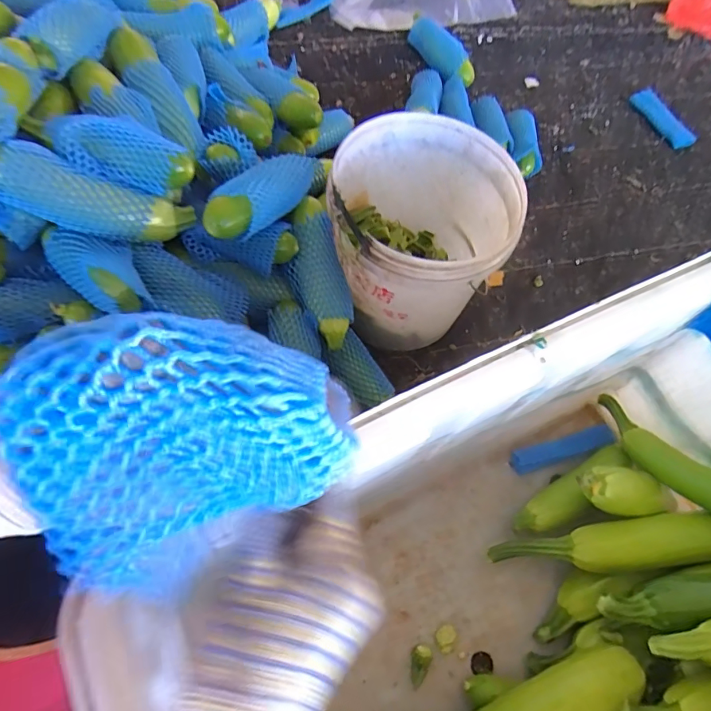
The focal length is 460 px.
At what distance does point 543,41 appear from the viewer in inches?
45.02

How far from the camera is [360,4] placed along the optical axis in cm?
113.5

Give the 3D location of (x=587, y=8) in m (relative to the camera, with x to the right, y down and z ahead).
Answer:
(0.627, -0.938, 1.240)

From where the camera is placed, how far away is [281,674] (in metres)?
0.192

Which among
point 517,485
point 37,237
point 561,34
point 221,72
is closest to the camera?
point 37,237

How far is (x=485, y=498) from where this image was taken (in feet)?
2.172

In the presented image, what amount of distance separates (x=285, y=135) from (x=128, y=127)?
324 mm

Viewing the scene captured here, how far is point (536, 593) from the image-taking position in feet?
1.970

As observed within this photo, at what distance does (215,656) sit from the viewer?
0.625ft

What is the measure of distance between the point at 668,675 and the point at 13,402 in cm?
66.8

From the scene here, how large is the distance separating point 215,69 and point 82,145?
0.378 m

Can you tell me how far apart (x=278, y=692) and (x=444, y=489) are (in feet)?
1.651

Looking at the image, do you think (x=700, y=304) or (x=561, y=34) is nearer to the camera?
(x=700, y=304)

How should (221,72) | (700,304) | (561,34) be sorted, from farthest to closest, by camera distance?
(561,34) > (221,72) > (700,304)

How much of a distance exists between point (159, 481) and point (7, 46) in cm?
63.9

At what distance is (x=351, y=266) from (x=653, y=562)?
1.722 ft

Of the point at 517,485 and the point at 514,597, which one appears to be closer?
the point at 514,597

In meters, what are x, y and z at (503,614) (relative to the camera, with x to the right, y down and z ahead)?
(0.194, 0.338, 0.599)

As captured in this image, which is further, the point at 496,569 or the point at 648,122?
the point at 648,122

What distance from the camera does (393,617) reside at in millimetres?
597

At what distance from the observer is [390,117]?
0.618 meters

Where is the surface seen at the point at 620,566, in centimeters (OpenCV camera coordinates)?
(32.7, 26.1, 56.6)

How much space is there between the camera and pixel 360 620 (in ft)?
0.702
